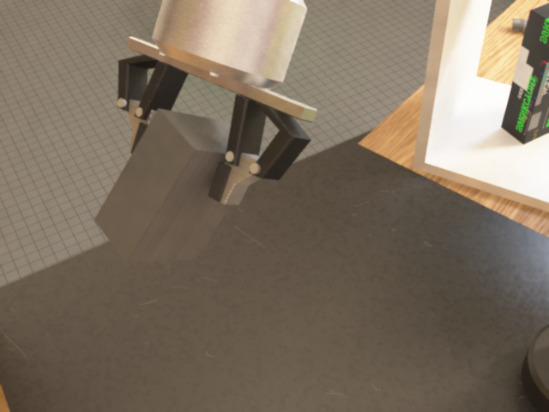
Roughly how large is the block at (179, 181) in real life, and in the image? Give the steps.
True size ≈ 7.8 cm
Edges: (134, 261), (215, 119)
Size in pixels = √((215 − 134)² + (261 − 119)²) = 163 px
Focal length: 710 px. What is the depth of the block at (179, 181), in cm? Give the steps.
Distance from the camera = focal length × true size ÷ size in pixels = 710 × 7.8 ÷ 163 = 34.0 cm
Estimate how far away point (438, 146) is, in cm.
84.7
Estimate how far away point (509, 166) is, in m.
0.819
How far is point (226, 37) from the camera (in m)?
0.298
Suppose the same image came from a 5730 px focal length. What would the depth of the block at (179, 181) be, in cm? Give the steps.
Distance from the camera = focal length × true size ÷ size in pixels = 5730 × 7.8 ÷ 163 = 274.2 cm
